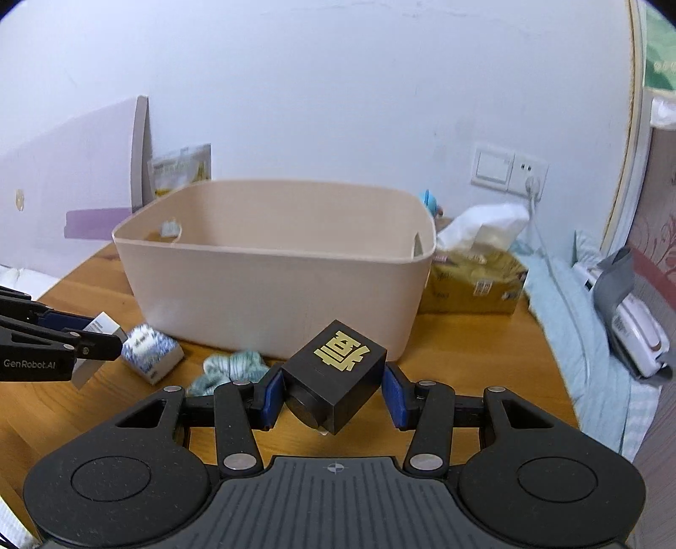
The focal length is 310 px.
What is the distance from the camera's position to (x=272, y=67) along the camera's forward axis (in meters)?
0.529

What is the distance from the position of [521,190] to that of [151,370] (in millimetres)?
716

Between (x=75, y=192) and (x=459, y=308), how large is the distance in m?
1.027

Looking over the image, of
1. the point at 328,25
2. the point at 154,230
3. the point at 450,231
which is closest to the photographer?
the point at 154,230

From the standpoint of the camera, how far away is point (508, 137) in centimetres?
52.0

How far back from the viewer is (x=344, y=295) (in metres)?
0.221

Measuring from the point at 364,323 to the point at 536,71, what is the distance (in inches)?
25.50

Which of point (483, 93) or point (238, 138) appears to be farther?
point (238, 138)

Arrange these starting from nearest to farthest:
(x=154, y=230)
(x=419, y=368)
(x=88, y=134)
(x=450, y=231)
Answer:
1. (x=419, y=368)
2. (x=154, y=230)
3. (x=450, y=231)
4. (x=88, y=134)

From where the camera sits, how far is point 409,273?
210 mm

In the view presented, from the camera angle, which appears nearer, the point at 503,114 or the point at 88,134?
the point at 503,114

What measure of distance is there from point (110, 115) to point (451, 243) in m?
0.873

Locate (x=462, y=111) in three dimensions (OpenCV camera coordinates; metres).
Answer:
(0.255, -0.370, 0.517)

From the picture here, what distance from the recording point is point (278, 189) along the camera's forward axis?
38.3cm

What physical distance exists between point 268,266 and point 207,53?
663mm

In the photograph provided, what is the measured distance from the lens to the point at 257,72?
538mm

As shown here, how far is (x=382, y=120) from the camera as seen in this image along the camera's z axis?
0.562 metres

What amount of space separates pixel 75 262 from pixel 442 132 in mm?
1109

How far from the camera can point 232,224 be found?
0.411 metres

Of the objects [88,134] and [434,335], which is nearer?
[434,335]

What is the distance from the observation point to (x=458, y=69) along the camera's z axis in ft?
1.536

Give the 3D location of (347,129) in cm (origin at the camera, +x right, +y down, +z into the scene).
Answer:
(2.7, -34.4, 58.4)

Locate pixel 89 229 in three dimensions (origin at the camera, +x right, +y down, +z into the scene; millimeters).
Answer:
(-717, -195, 705)
